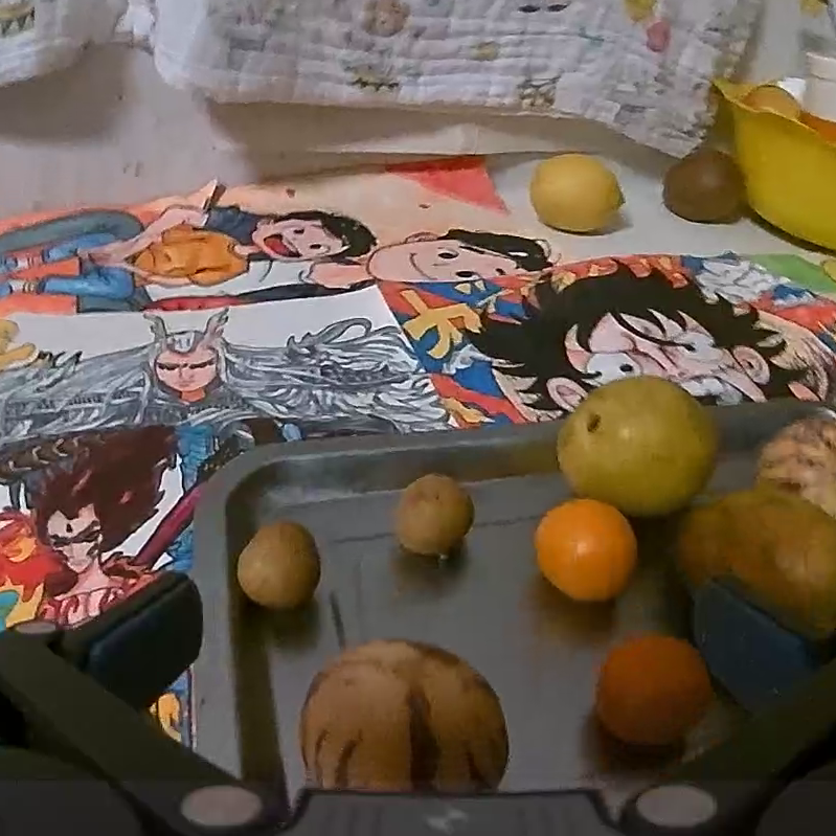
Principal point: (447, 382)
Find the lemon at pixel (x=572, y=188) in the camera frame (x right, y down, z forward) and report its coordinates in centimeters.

(8.5, -13.8, 51.2)

